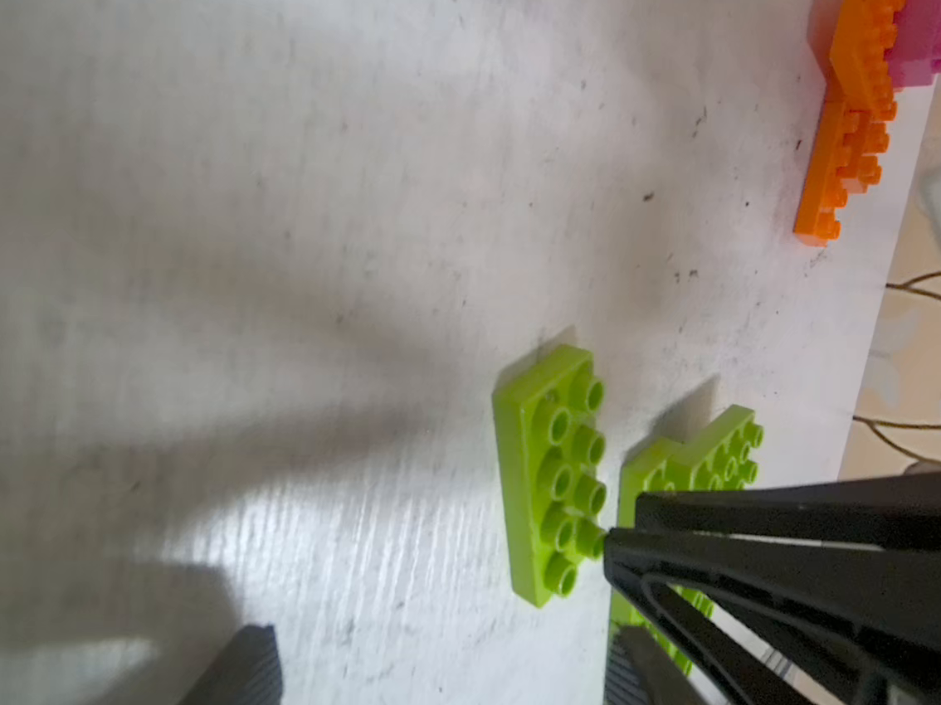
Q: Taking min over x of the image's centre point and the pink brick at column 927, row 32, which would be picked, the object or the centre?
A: the centre
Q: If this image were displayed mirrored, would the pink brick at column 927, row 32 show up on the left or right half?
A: left
